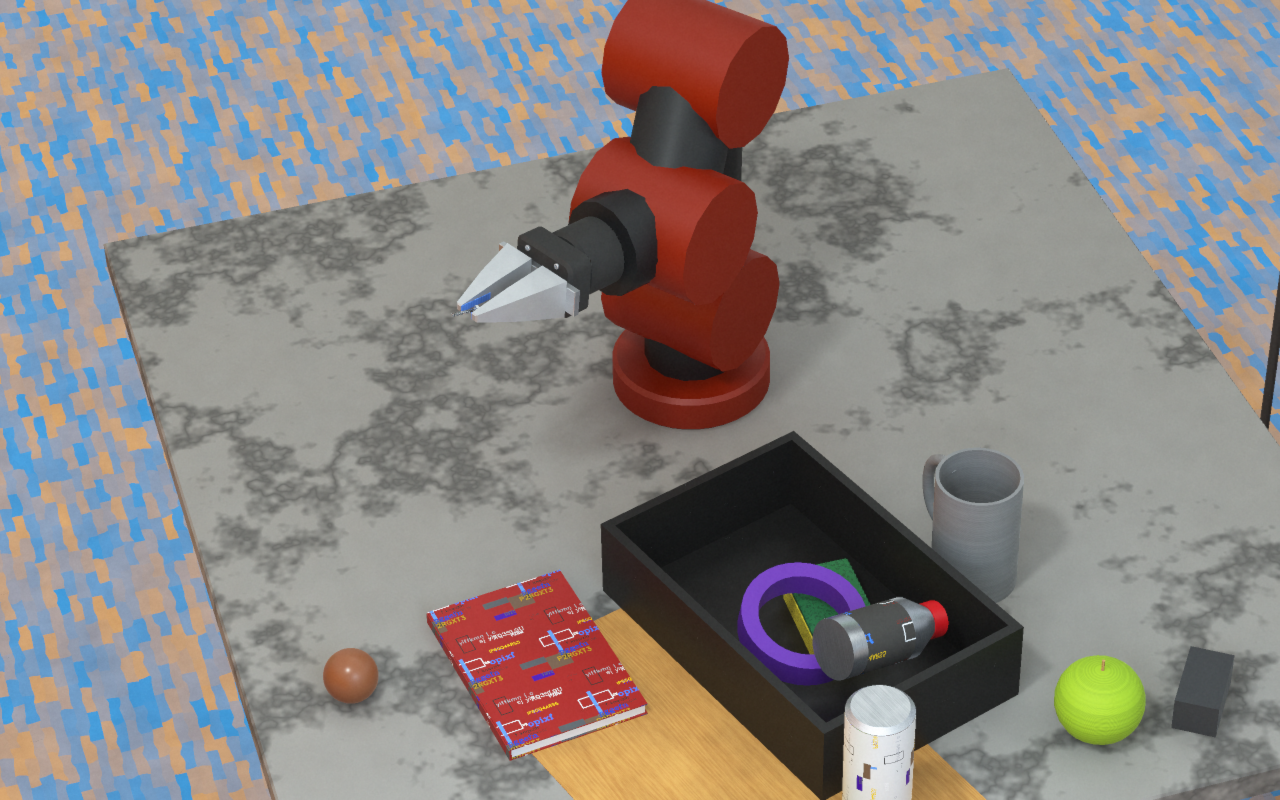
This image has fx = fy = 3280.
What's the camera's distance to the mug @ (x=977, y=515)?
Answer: 2.66 metres.
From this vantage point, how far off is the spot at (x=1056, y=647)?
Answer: 2.69 metres.
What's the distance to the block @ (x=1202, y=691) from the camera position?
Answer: 2.60 metres.
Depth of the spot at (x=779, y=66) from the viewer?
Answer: 2.75 metres.
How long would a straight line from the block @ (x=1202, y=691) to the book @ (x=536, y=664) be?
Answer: 0.53 metres.
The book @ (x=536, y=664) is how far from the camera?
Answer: 2.67 metres.
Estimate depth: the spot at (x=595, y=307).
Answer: 3.05 metres.
